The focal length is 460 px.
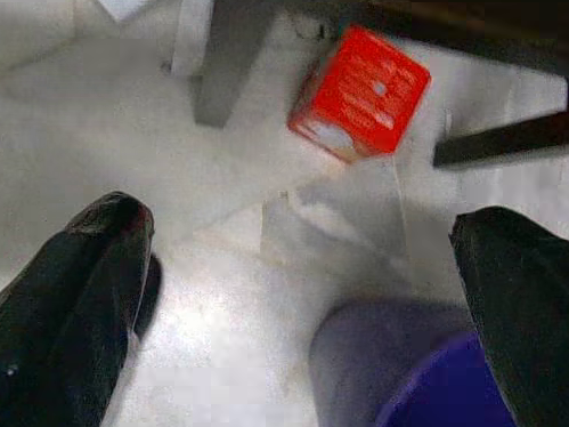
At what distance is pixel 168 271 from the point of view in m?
0.606

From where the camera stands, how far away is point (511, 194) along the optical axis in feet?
2.327

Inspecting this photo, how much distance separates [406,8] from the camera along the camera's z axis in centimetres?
19.1

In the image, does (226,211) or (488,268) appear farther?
(226,211)

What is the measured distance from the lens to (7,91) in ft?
1.819

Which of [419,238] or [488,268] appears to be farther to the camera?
[419,238]

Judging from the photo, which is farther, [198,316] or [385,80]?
[198,316]

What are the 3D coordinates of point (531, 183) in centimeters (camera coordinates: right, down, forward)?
(37.8, -4.7, 71.6)

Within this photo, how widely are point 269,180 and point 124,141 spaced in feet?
0.647

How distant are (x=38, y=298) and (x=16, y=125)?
23.38 inches

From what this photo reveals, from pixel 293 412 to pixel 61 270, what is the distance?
0.638 m

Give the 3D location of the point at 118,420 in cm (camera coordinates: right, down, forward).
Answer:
(-21.7, 27.0, 60.0)

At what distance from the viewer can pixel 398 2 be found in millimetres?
190

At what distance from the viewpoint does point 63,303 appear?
6.2 centimetres

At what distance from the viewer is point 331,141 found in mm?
593

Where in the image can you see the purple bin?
(438, 409)

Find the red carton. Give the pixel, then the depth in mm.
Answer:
(359, 91), 528 mm

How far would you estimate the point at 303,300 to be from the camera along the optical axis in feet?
2.117

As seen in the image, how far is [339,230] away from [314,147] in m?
0.120
